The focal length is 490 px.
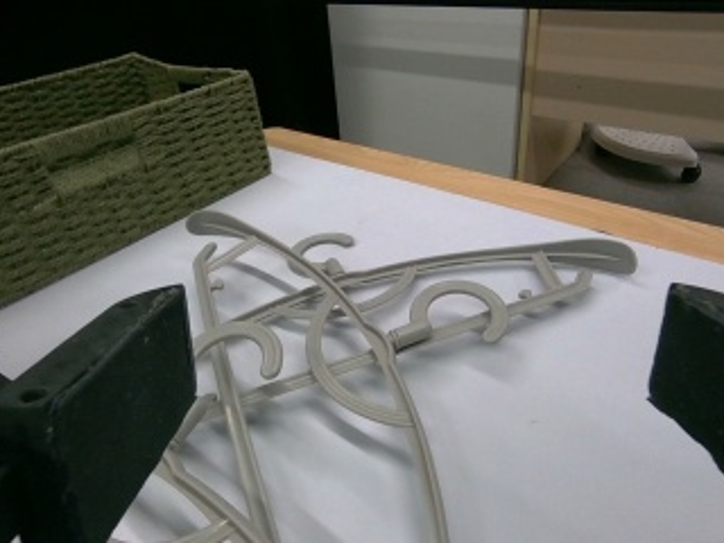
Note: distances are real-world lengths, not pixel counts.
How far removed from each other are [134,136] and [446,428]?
0.388m

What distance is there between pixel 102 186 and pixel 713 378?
493mm

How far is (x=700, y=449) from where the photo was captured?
25.4 cm

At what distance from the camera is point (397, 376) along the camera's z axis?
301 mm

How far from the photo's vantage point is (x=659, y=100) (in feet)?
4.060

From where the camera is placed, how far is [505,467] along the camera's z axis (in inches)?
10.23

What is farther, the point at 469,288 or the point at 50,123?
the point at 50,123

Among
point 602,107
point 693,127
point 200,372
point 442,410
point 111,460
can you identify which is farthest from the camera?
point 602,107

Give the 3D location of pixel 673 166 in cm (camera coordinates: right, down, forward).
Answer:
(106.2, -35.9, 163.6)

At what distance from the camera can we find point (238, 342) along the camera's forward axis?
0.363m

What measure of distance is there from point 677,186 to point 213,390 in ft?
5.852

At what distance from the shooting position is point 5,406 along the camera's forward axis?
5.7 centimetres

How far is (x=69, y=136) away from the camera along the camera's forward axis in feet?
1.398

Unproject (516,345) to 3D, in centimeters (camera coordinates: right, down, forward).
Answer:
(10.5, 5.0, 33.0)

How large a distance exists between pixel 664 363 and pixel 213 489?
24.8 cm

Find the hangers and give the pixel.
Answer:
[385, 329]

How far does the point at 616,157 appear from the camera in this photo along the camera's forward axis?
72.67 inches

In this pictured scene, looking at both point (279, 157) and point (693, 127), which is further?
point (693, 127)
